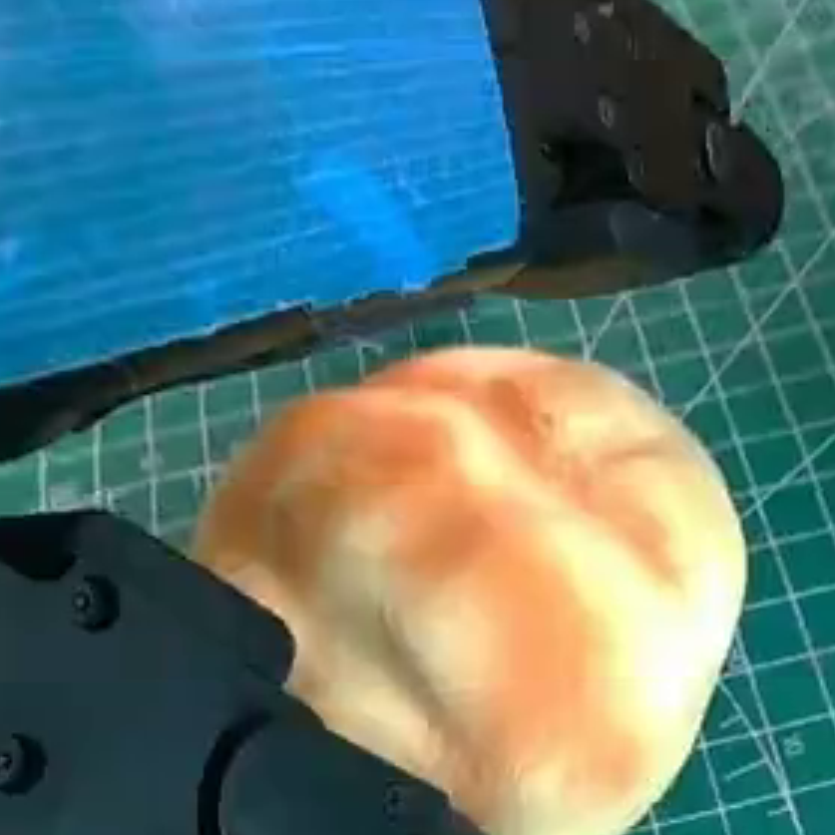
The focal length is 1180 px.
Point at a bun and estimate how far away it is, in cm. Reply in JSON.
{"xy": [477, 591], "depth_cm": 13.2}
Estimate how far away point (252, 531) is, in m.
0.141
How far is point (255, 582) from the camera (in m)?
0.137
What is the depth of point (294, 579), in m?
0.135
